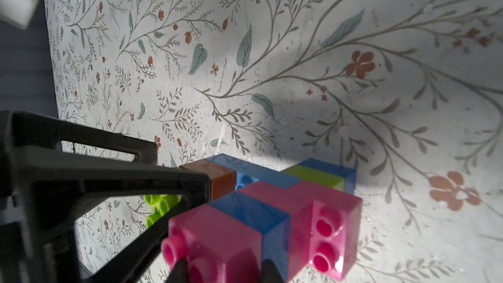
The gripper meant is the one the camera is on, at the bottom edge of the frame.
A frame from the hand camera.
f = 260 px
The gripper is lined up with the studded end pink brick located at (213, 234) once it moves 0.6cm to the left and 1.4cm up.
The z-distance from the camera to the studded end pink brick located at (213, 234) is 9.2cm.
